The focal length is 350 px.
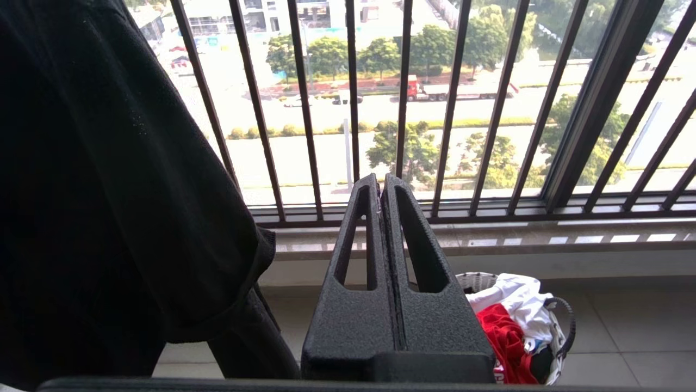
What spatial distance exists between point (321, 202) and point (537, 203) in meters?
0.727

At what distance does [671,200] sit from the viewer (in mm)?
1111

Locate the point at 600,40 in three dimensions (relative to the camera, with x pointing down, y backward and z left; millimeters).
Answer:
(-382, -839, -614)

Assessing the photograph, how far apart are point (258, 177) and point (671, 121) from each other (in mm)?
1200

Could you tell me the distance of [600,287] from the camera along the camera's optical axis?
1.265 meters

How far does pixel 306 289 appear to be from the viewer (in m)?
1.300

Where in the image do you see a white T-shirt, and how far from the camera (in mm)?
[517, 294], 895 mm

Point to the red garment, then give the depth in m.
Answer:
[505, 337], 0.775 m

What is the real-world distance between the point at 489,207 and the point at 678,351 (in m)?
0.735

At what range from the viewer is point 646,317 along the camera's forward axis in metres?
1.185

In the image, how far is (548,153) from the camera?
42.45 inches

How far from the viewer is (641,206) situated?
3.707 feet

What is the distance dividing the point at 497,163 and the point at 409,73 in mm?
416

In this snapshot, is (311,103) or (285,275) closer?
(311,103)

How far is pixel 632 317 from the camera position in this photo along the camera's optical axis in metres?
1.189

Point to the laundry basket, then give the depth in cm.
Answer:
(478, 280), 98.1 cm

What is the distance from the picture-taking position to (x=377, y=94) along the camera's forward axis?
913 millimetres

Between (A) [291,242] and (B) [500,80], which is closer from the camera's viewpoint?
(B) [500,80]

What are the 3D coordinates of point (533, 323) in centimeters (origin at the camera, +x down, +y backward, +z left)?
(29.6, -83.5, -44.9)
